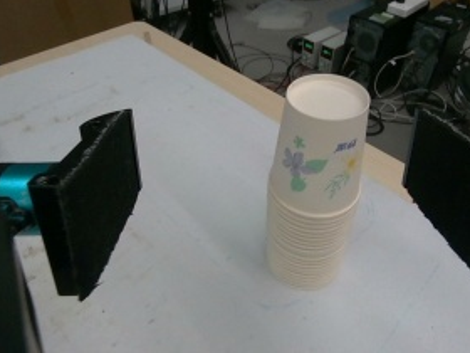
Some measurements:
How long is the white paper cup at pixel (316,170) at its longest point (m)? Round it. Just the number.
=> 0.10
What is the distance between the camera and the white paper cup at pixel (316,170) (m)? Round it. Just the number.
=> 0.24
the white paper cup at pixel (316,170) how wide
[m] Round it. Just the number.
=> 0.05
